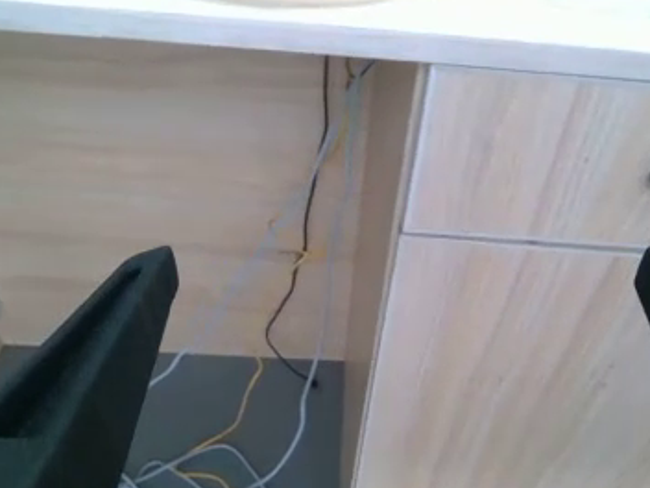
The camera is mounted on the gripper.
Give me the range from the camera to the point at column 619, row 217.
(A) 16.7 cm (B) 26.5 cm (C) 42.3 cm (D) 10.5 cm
(C) 42.3 cm
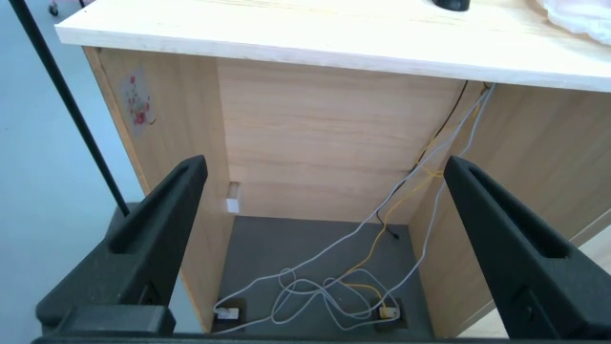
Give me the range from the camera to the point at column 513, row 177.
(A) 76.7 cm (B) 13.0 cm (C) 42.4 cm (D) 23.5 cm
(A) 76.7 cm
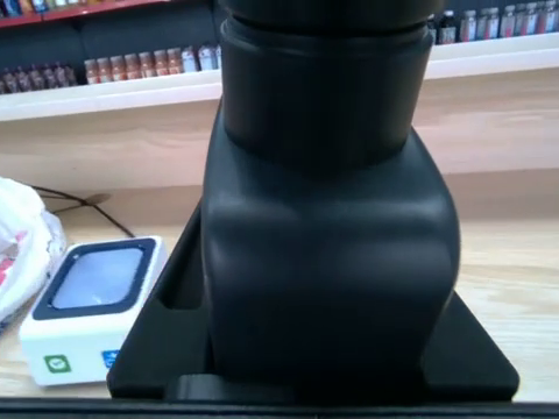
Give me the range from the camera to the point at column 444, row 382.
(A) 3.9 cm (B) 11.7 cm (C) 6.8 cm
(C) 6.8 cm
